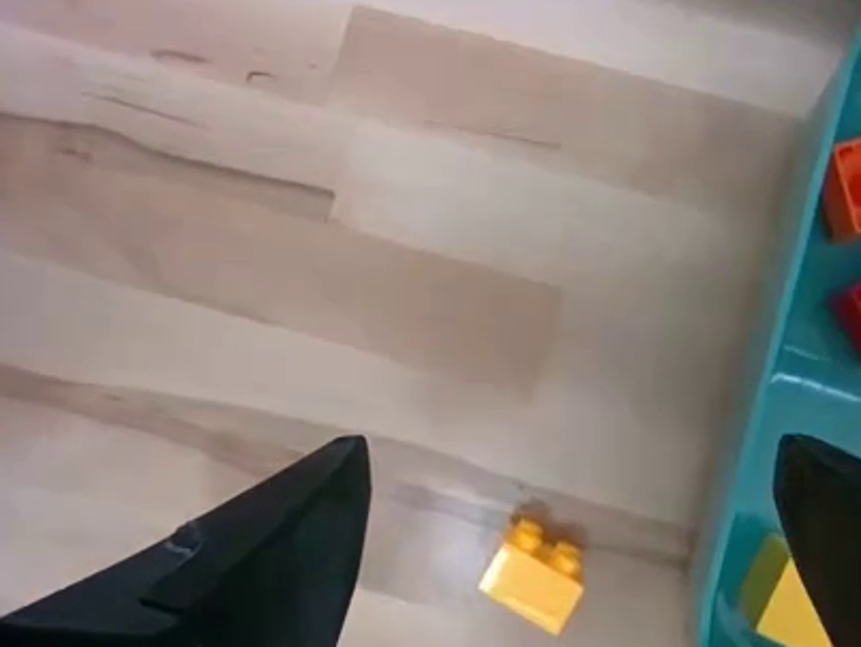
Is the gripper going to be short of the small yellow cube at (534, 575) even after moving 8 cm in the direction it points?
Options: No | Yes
Yes
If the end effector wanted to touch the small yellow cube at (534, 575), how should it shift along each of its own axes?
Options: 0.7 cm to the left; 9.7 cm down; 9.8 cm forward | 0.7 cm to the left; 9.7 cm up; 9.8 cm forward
0.7 cm to the left; 9.7 cm down; 9.8 cm forward
